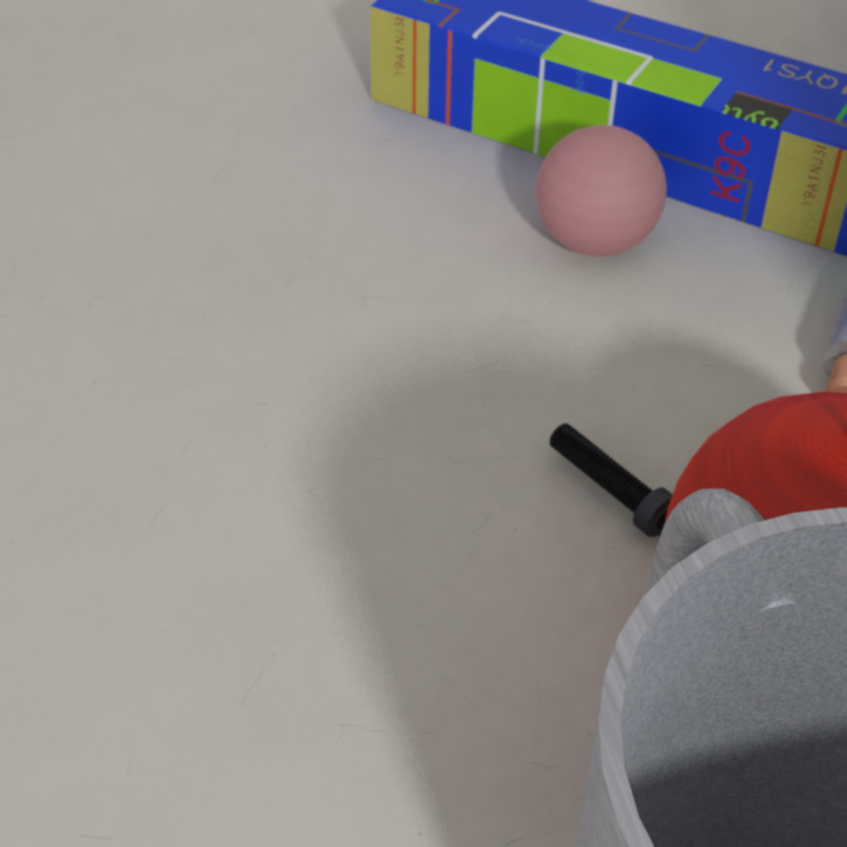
How far away from the viewer does the surface at 411,691 sit?
(A) 62 in
(B) 134 in
(C) 29 in
(D) 14 in
D
Any idea how far the bolt @ 614,479 is from the ball @ 600,190?
(A) 4 in
(B) 6 in
A
How far back from the lens is the surface at 687,580?
(A) 9 in
(B) 5 in
A
camera to the mug @ 728,688 distance pls
(A) 10 in
(B) 17 in
(C) 30 in
(D) 6 in
A
Checking: how far is the mug @ 728,688 from the surface at 573,810?
(A) 3 in
(B) 2 in
A
